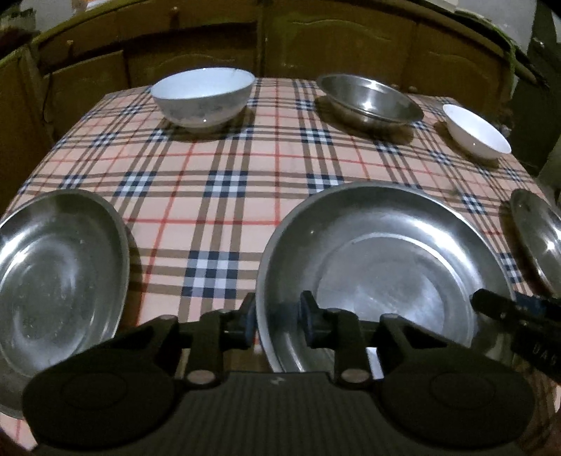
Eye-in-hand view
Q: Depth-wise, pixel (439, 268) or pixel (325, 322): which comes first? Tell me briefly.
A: Pixel (325, 322), by the look of it.
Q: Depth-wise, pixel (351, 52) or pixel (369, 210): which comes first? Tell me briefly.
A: Pixel (369, 210), by the look of it.
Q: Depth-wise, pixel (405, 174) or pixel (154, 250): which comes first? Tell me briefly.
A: Pixel (154, 250), by the look of it.
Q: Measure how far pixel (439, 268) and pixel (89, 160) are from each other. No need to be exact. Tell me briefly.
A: Roughly 42cm in a straight line.
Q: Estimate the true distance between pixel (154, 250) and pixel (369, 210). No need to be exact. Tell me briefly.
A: Best guess: 19cm.
